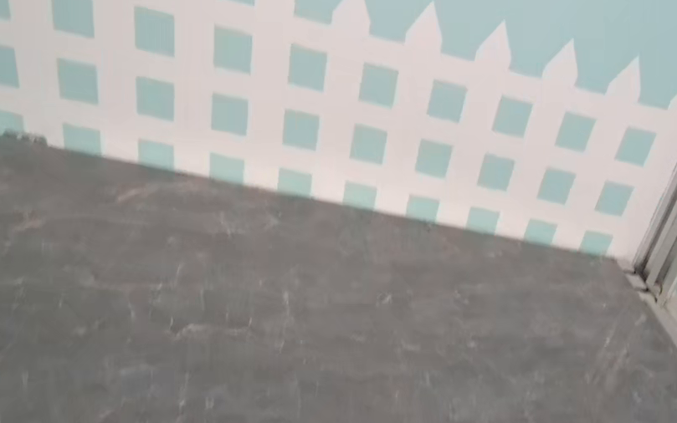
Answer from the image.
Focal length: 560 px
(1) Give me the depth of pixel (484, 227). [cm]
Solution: Close to 55.2 cm.
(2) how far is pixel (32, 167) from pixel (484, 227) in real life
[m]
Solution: That's roughly 0.381 m.
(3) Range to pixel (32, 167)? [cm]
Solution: The camera is 46.9 cm from pixel (32, 167).
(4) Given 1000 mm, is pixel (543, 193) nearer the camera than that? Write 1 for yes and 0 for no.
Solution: 1
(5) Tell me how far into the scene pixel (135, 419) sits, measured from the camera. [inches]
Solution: Looks like 10.5 in.
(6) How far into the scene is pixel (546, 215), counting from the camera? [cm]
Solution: Looks like 54.4 cm.
